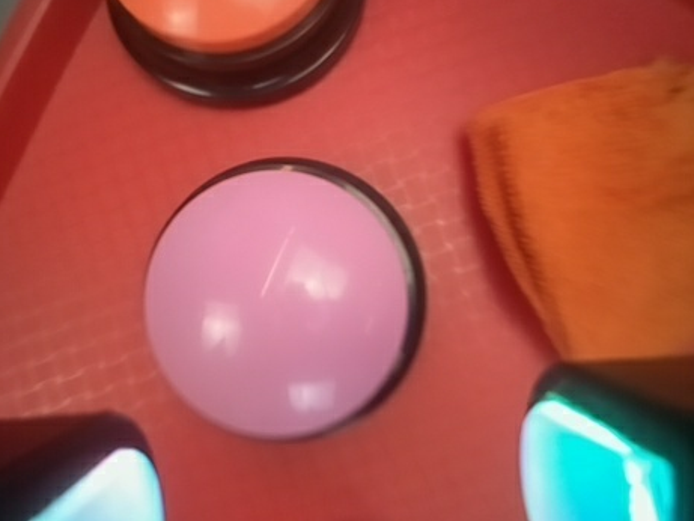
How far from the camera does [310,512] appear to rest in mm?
159

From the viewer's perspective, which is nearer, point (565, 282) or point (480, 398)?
point (565, 282)

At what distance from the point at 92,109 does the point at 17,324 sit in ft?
0.251

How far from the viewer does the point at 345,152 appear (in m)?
0.164

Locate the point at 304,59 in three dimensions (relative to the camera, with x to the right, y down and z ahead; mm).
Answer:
(-13, -62, 152)

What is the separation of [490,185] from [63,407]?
0.505ft

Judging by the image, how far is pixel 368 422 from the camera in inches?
6.29

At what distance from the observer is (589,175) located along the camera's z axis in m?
0.140

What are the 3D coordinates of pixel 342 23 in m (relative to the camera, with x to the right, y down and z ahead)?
(-0.001, -0.074, 0.154)

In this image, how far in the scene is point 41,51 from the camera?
15.4 centimetres

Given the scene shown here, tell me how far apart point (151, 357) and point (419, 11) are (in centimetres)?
14.6

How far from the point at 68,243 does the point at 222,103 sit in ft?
0.226

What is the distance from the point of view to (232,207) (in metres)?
0.130

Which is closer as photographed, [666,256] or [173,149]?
[666,256]

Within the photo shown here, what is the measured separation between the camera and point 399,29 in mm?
166

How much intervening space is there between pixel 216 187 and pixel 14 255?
0.085 meters

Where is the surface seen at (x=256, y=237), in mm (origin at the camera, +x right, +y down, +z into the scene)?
(-23, -6, 129)

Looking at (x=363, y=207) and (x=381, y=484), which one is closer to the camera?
(x=363, y=207)

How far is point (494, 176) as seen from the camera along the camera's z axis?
14.4 cm

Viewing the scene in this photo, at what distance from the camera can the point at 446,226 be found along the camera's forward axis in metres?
0.163

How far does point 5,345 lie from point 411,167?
0.487 feet
